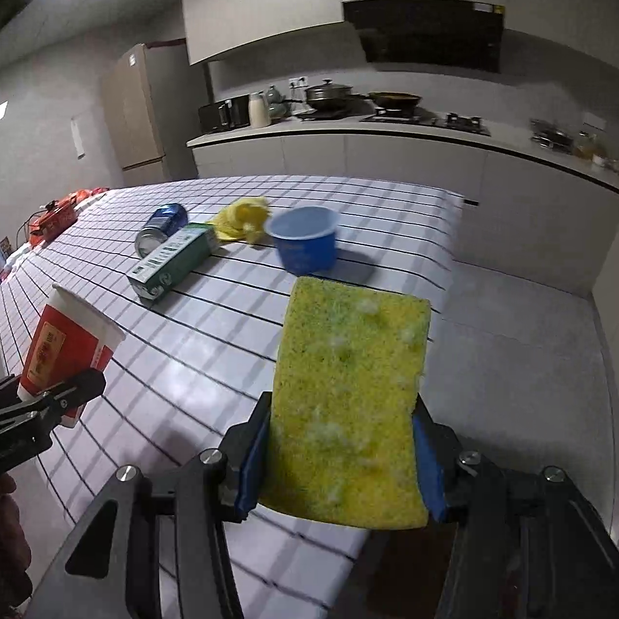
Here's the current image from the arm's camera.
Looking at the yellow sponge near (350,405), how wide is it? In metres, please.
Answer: Close to 0.057 m.
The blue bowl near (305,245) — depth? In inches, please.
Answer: Looks like 11.6 in.
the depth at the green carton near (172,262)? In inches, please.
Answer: It's 12.5 in away.
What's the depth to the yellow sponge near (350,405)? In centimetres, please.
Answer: It's 10.5 cm away.
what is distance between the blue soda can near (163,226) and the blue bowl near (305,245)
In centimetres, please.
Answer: roughly 22.6 cm
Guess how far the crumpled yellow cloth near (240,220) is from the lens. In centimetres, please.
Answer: Close to 37.0 cm.
